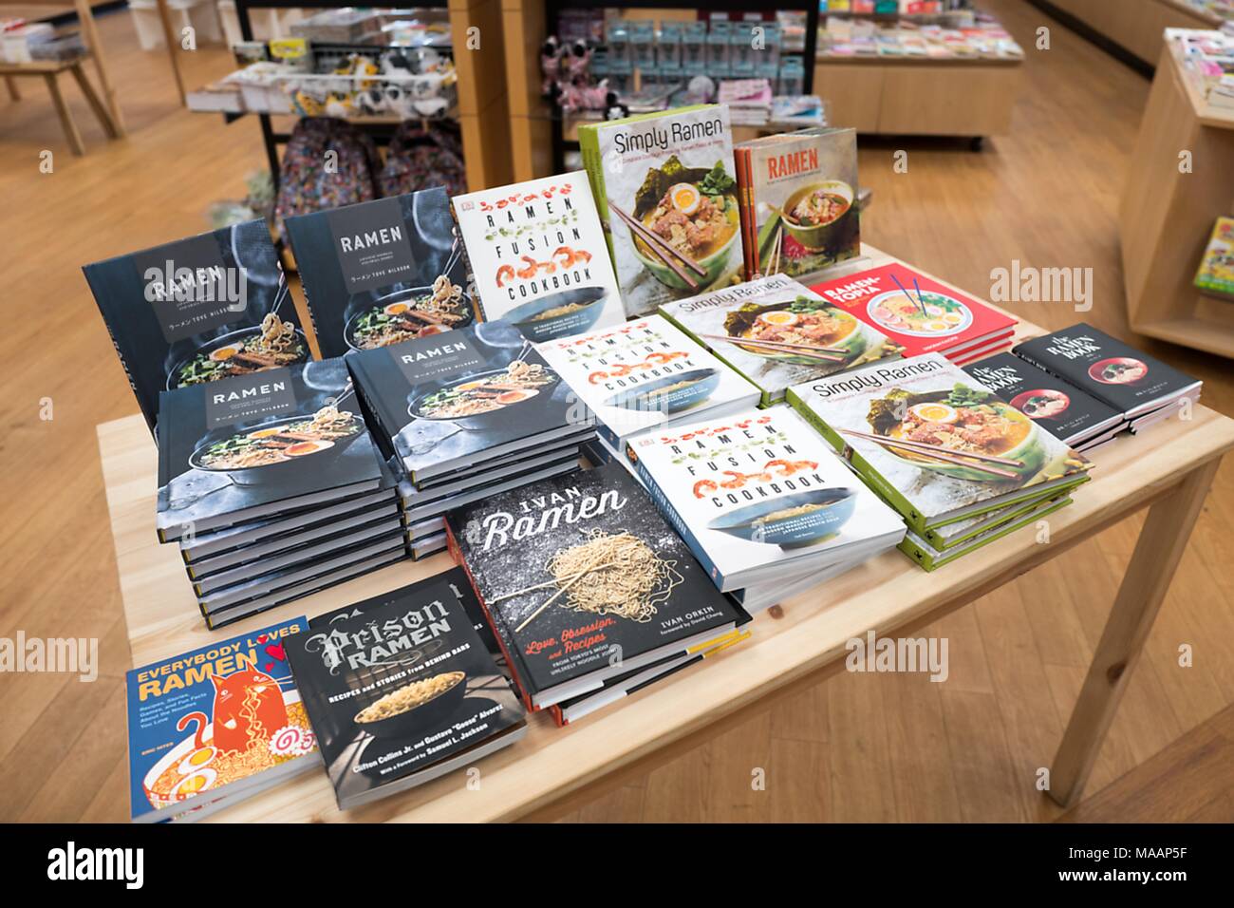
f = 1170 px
which one is more distant the book with red cover @ (918, 312) or the white book cover @ (761, 497)
(A) the book with red cover
(B) the white book cover
Answer: A
What is the depth value of the book with black cover @ (585, 580)?
(A) 1.08 m
(B) 1.60 m
Answer: A
the depth at the wooden table leg @ (1128, 632)?
(A) 1.53 m
(B) 3.14 m
Answer: A
Distance from camera to the point at (229, 475): does it exceed 0.4 m?
(A) Yes
(B) No
Answer: A
